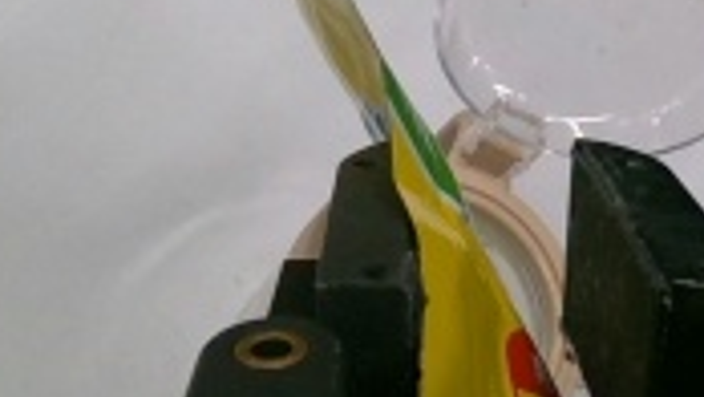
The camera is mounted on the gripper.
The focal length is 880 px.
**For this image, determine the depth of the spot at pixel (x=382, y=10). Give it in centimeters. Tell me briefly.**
The camera is 37.0 centimeters from the spot at pixel (x=382, y=10).

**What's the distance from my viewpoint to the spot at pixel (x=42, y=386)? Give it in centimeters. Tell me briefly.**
It's about 27.2 centimeters away.

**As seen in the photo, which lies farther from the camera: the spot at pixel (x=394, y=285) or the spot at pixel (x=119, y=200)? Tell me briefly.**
The spot at pixel (x=119, y=200), I'd say.

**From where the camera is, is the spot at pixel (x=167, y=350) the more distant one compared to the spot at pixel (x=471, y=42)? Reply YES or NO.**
YES.

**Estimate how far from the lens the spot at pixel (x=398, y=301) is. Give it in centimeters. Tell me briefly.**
Around 8.0 centimeters.

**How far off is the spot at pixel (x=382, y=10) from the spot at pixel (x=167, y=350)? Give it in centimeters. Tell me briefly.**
roughly 16.9 centimeters

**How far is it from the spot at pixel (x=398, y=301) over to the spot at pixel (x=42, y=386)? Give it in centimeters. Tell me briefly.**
Approximately 22.1 centimeters.

